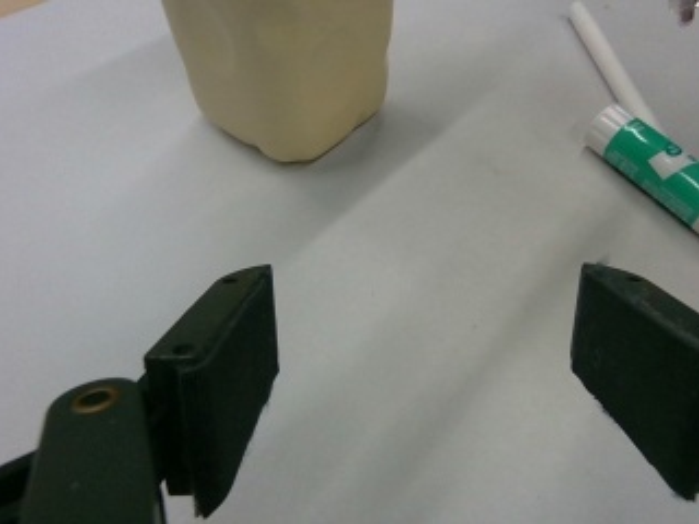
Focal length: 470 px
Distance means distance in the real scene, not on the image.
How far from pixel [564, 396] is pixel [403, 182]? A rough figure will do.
13 centimetres.
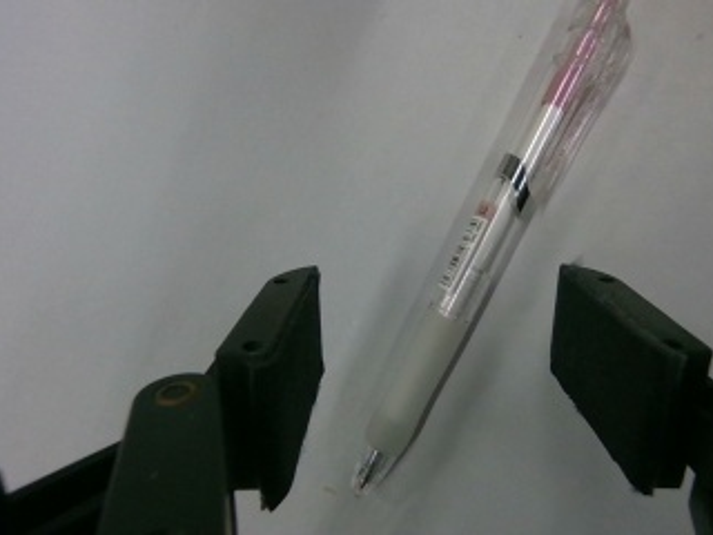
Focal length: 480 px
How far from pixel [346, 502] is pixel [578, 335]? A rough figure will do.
9 centimetres.
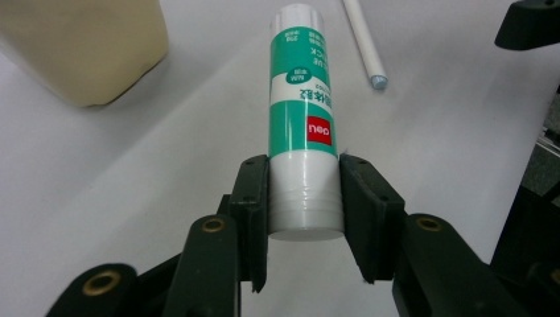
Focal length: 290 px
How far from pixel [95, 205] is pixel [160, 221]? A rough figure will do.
4 centimetres.
